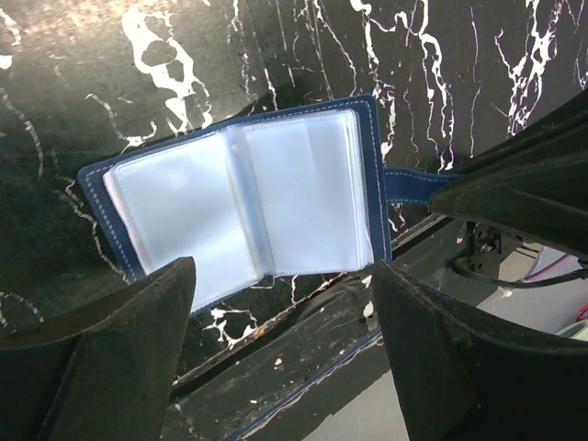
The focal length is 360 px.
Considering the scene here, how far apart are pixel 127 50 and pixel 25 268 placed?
115 mm

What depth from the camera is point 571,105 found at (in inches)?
5.65

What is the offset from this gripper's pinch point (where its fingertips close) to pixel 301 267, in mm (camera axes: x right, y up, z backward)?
(11, -9, -75)

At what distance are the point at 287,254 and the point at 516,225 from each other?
0.124 m

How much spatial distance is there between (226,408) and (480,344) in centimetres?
24.6

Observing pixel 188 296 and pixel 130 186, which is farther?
pixel 130 186

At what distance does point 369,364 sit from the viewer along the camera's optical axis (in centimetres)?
33.5

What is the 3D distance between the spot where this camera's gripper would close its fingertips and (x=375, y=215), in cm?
7.1

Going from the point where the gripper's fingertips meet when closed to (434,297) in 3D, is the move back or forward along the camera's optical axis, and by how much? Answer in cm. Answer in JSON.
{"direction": "back", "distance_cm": 5.0}

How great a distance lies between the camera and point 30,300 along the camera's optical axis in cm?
17.7

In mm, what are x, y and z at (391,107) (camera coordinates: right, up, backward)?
(74, 82, -254)

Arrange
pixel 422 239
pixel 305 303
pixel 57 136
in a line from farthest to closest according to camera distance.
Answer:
pixel 422 239
pixel 305 303
pixel 57 136

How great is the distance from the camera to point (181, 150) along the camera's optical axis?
0.606 feet

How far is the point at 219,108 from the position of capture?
0.638 feet

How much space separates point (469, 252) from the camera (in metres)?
0.366

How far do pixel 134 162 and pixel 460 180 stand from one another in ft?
0.519

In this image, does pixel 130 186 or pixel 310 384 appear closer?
pixel 130 186

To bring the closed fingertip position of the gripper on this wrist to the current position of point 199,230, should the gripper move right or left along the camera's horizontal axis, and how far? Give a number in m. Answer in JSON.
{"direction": "left", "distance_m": 0.047}

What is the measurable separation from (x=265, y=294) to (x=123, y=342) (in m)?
0.169

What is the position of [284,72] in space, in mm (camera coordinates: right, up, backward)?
(-2, 87, -206)

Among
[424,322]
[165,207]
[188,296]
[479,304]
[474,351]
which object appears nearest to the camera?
[474,351]

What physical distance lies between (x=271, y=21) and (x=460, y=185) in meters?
0.131

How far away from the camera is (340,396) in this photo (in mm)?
328

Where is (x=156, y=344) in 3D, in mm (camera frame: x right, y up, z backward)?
(-38, -36, -105)

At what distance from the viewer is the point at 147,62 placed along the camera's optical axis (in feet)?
0.560

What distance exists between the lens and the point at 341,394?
327 mm

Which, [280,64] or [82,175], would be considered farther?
[280,64]
